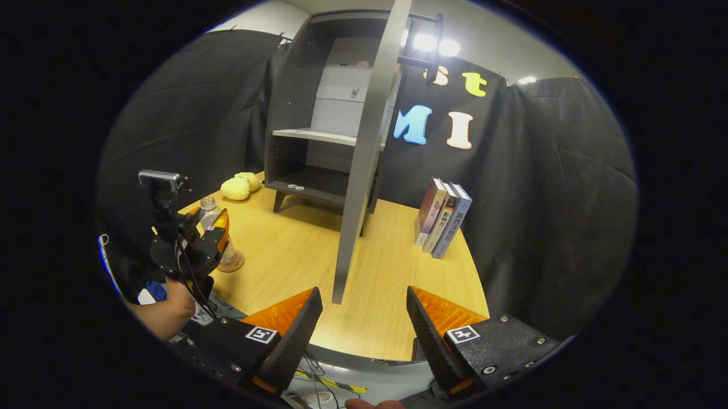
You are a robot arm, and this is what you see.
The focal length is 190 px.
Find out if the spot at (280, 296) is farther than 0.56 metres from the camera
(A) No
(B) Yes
(A)
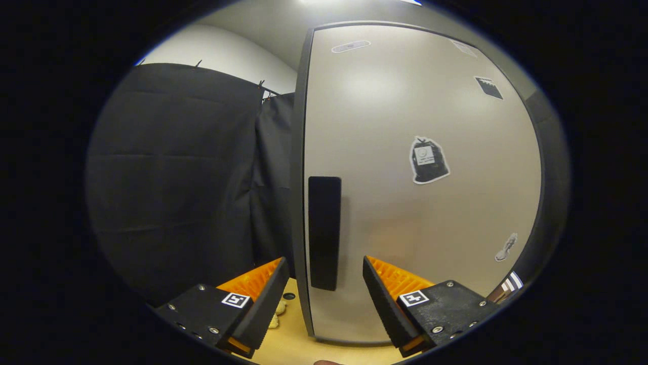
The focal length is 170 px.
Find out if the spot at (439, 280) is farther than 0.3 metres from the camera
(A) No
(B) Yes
(A)
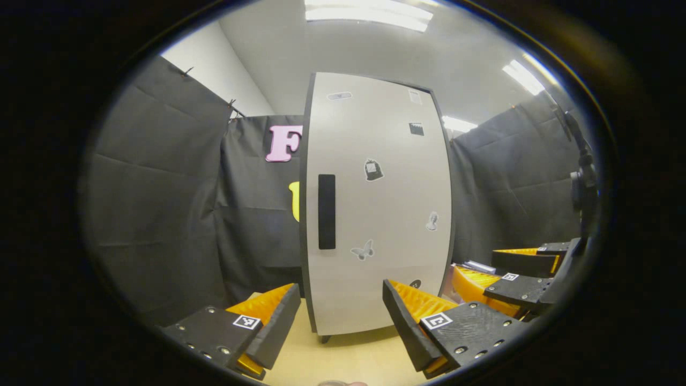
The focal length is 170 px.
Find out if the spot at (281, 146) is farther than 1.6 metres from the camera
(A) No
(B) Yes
(A)
